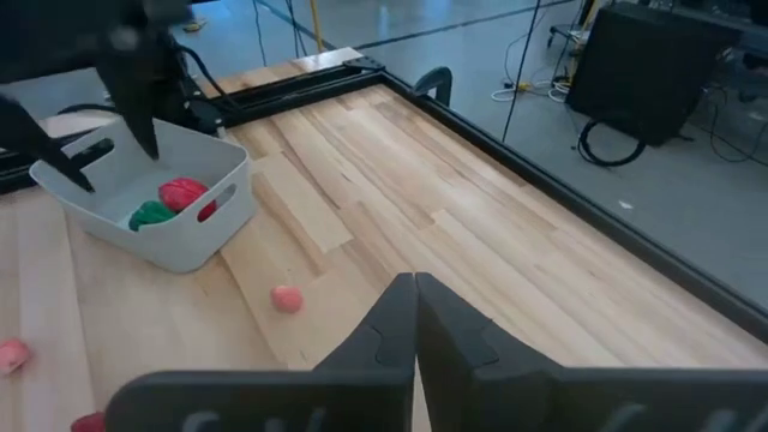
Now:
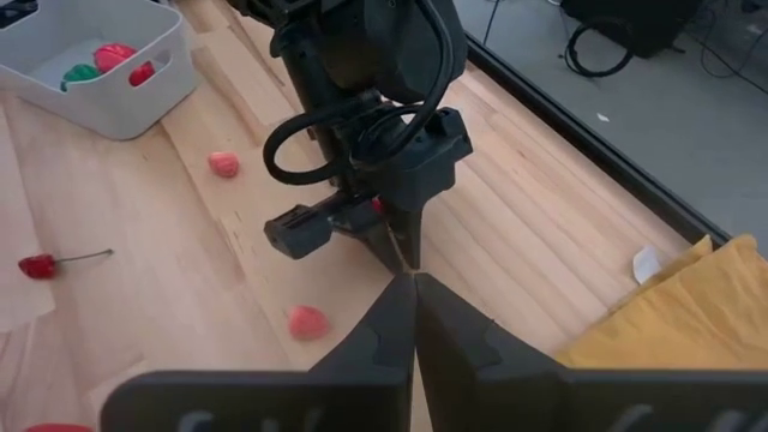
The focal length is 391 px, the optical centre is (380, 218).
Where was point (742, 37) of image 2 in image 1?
[746, 124]
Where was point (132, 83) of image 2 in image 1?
[200, 219]
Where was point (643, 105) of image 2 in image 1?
[664, 191]
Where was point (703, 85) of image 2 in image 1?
[721, 170]
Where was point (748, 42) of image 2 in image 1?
[752, 128]
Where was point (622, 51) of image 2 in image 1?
[634, 141]
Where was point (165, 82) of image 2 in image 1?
[227, 214]
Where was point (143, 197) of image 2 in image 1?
[203, 337]
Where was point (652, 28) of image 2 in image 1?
[659, 120]
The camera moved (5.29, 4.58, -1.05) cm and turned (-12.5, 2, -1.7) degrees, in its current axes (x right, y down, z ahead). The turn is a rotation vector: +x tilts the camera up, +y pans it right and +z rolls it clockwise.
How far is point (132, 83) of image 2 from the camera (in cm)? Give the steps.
Same point in image 1: (200, 219)
Lens distortion: small
Corrected for the turn = (200, 219) rotated by (12.5, -2, 1.7) degrees = (180, 126)
Disparity in x = 180 - 132 = 48 px
Pixels from centre = 180 - 380 = -200 px
Depth = (focal length × move right - pixels from centre × move ahead) / disparity = (391 × 5.29 - (-200) × (-1.05)) / 48 = (2068.39 - 210) / 48 = 1858.39 / 48 = 38.7 cm
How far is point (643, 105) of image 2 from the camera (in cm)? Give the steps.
Same point in image 1: (664, 191)
Lens distortion: small
Corrected for the turn = (664, 191) rotated by (12.5, -2, 1.7) degrees = (656, 113)
Disparity in x = 656 - 643 = 13 px
Pixels from centre = 656 - 380 = 276 px
Depth = (focal length × move right - pixels from centre × move ahead) / disparity = (391 × 5.29 - 276 × (-1.05)) / 13 = (2068.39 - (-289.8)) / 13 = 2358.19 / 13 = 181.4 cm
